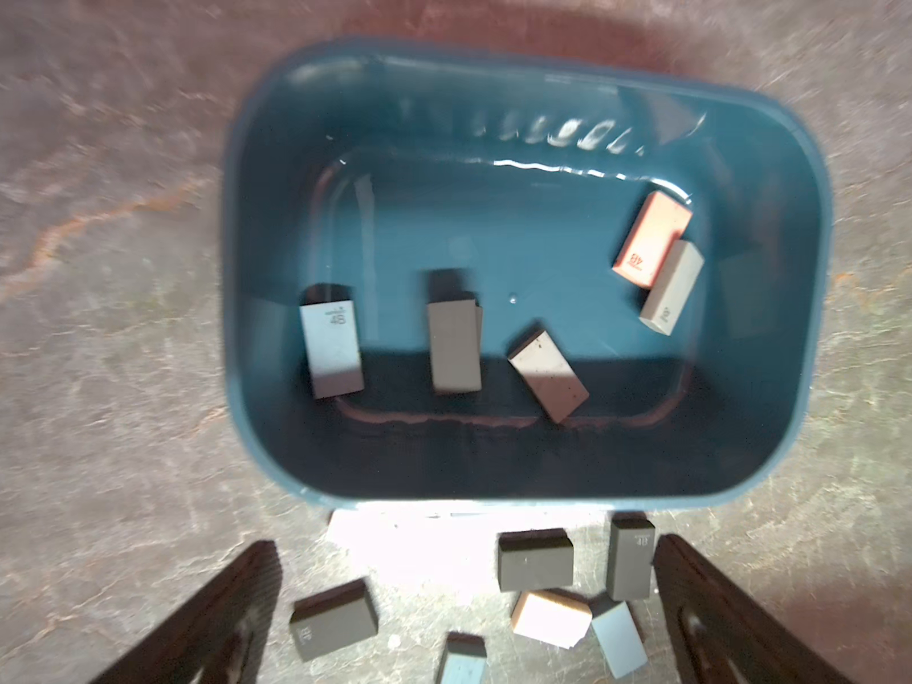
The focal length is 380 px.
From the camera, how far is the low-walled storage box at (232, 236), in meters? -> 0.135 meters.
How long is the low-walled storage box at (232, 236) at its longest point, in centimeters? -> 24.5 centimeters.
